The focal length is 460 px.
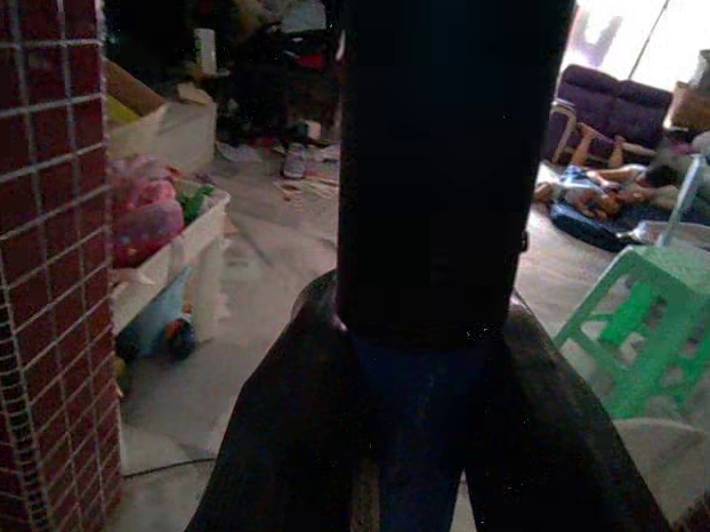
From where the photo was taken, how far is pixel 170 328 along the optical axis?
1.11 m

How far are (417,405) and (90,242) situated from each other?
0.53 meters

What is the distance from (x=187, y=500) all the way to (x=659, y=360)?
114.2cm

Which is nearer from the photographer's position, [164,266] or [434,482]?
[434,482]

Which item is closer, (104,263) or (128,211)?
(104,263)

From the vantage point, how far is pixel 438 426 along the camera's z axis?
7.1cm

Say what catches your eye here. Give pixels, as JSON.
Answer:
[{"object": "dark sofa", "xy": [614, 101]}]

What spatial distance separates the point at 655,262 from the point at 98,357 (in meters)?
1.29

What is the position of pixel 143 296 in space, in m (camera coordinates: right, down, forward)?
(-0.353, 0.050, 0.778)

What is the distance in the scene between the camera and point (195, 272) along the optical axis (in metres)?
1.09

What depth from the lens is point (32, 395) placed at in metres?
0.48

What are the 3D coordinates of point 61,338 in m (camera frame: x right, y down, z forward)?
(-0.311, 0.077, 0.496)

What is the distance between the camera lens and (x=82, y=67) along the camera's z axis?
414 millimetres

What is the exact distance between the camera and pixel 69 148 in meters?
0.42

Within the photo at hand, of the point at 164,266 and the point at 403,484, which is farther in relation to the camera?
the point at 164,266

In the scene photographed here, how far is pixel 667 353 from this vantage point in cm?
117.1

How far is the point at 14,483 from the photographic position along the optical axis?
52.2 cm

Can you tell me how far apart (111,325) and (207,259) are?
47.3 centimetres
